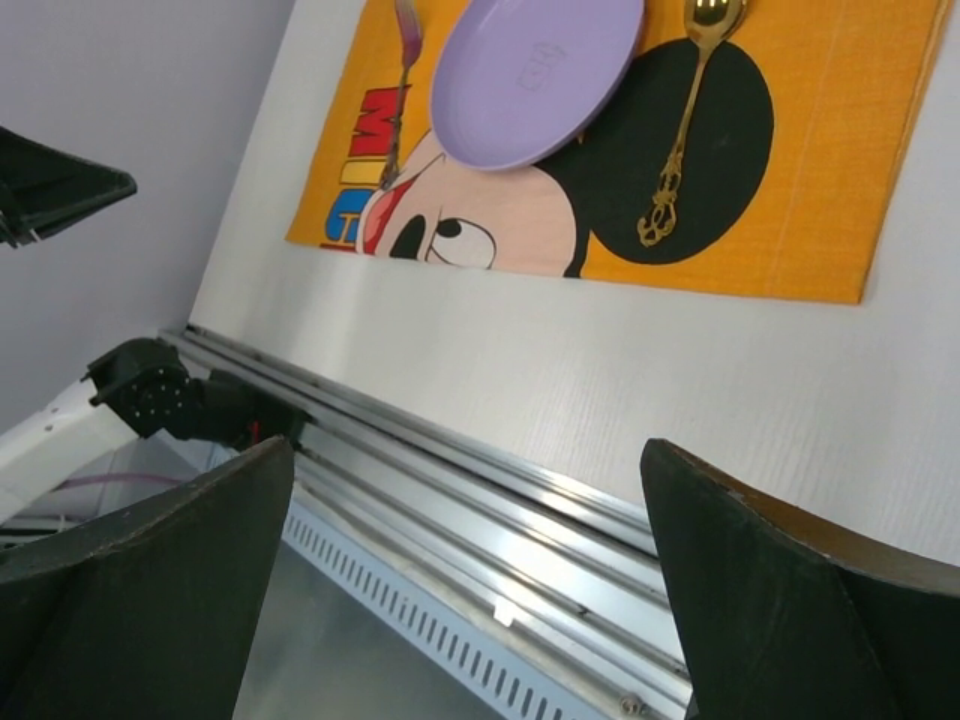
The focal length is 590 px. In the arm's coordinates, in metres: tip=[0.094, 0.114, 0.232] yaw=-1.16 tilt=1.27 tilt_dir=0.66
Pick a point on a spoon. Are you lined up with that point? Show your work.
Spoon: at (711, 21)
Where the gripper would land if lowered vertically: (727, 501)
Error right in the image ≈ 0.032 m (measured in the arm's xy plane; from this camera angle, the point appears left of the landing spot)
Error up in the image ≈ 0.302 m
Image right, in the arm's axes = (cos(yaw), sin(yaw)) = (cos(-1.16), sin(-1.16)) = (0.399, -0.917)
Image up, in the arm's axes = (-sin(yaw), cos(yaw)) = (0.917, 0.399)
Move = error right × image right + error up × image up = 0.032 × (0.399, -0.917) + 0.302 × (0.917, 0.399) = (0.290, 0.091) m
Goal = tip + move = (0.094, 0.114) + (0.290, 0.091) = (0.384, 0.205) m
Length of the move = √(0.290² + 0.091²) = 0.304 m
Lined up (within 0.02 m)? 0.304 ≥ 0.02, so no
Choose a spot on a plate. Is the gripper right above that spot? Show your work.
Plate: at (528, 68)
Where the gripper would land if lowered vertically: (727, 501)
Error right in the image ≈ -0.113 m
Error up in the image ≈ 0.354 m
Image right, in the arm's axes = (cos(yaw), sin(yaw)) = (cos(-1.16), sin(-1.16)) = (0.399, -0.917)
Image up, in the arm's axes = (-sin(yaw), cos(yaw)) = (0.917, 0.399)
Move = error right × image right + error up × image up = -0.113 × (0.399, -0.917) + 0.354 × (0.917, 0.399) = (0.280, 0.245) m
Goal = tip + move = (0.094, 0.114) + (0.280, 0.245) = (0.374, 0.359) m
Length of the move = √(0.280² + 0.245²) = 0.372 m
Lined up (within 0.02 m)? 0.372 ≥ 0.02, so no
